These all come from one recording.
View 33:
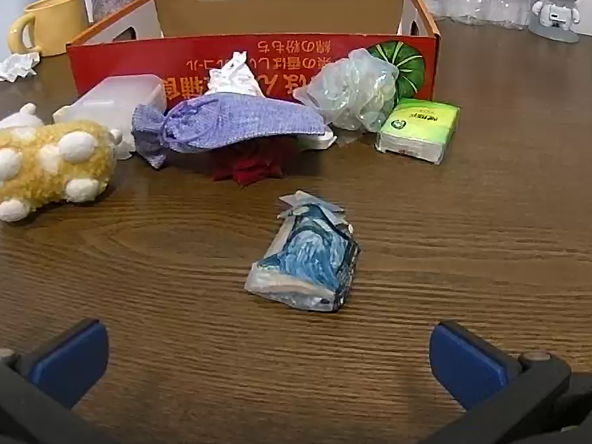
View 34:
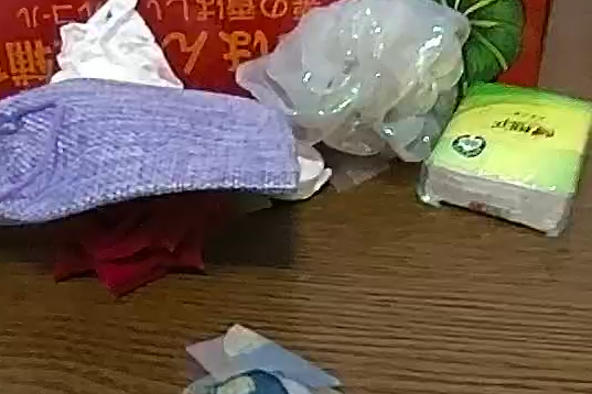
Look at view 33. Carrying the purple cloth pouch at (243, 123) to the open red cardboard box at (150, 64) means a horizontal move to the left in the frame.
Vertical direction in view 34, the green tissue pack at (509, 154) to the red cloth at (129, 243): down.
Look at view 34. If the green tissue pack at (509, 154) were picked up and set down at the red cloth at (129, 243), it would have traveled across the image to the left.
